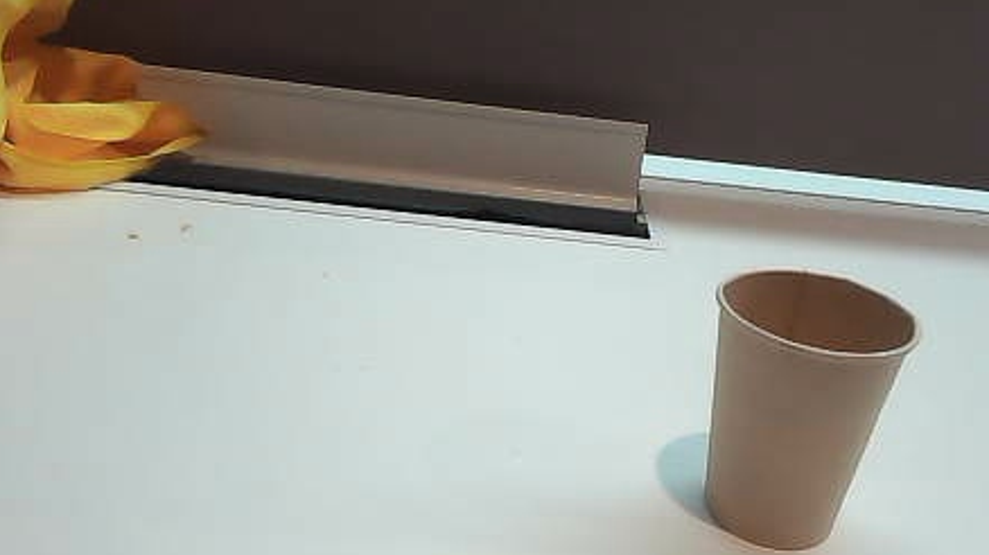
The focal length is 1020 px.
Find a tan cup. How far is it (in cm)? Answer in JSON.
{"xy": [807, 380], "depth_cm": 35.7}
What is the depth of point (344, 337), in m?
0.51
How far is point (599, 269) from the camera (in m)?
0.63
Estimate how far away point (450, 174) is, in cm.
75.3
